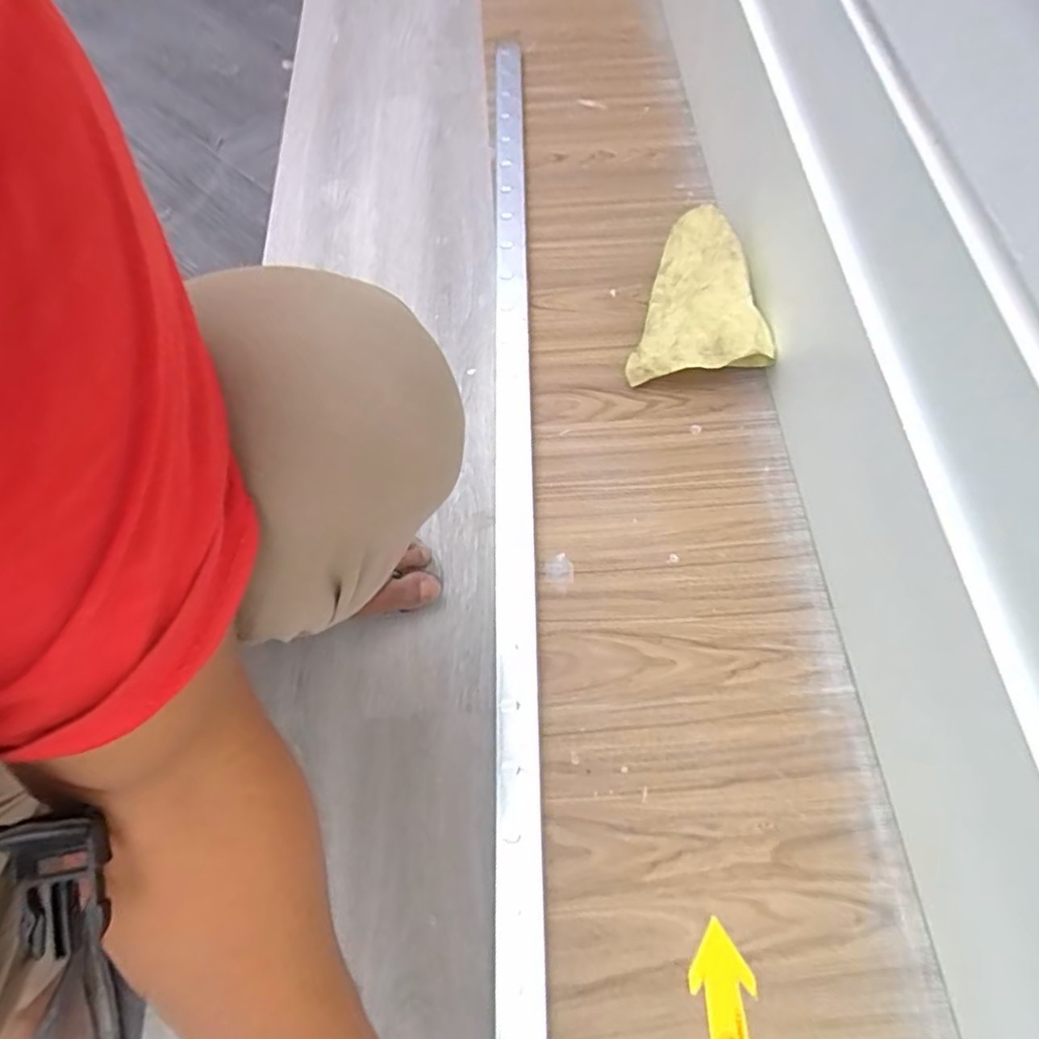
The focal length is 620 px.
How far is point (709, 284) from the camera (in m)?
0.67
